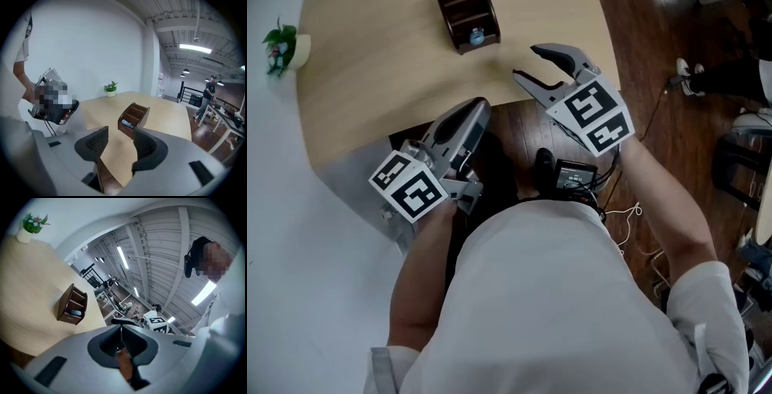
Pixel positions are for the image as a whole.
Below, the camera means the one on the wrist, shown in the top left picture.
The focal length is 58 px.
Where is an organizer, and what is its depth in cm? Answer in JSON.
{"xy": [134, 115], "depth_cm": 26.7}
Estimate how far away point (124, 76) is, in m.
0.966
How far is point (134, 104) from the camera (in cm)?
31.8
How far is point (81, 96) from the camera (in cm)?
61.3
